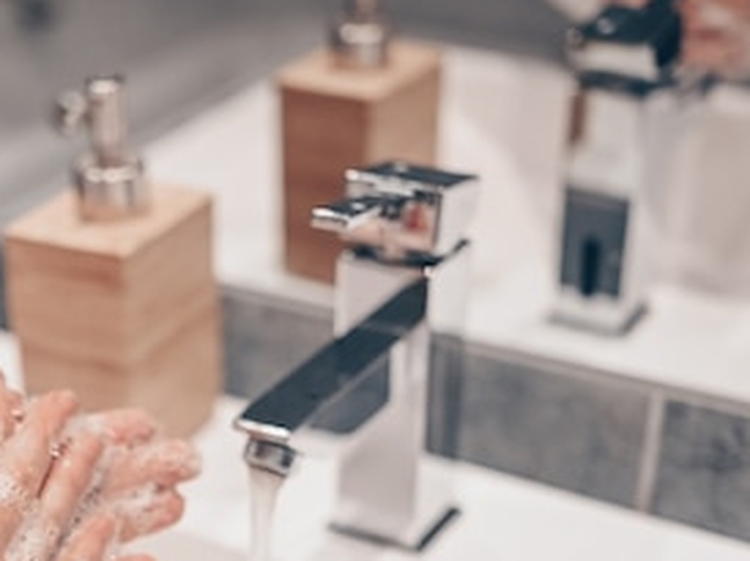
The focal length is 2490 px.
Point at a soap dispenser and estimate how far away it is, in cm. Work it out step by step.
Pixel: (116, 277)
Edges: (86, 83), (171, 433)
Size in pixels = sqrt((171 - 86)**2 + (433 - 83)**2) = 360 px
Real size ~ 15.3 cm
Depth = focal length * real size / size in pixels = 2490 * 15.3 / 360 = 105.8 cm
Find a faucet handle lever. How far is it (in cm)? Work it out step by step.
Pixel: (401, 209)
Edges: (313, 214), (472, 209)
Size in pixels = sqrt((472 - 313)**2 + (214 - 209)**2) = 159 px
Real size ~ 6.1 cm
Depth = focal length * real size / size in pixels = 2490 * 6.1 / 159 = 95.5 cm
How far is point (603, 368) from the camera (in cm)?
106.1
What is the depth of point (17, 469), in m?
0.915
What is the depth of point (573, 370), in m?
1.068
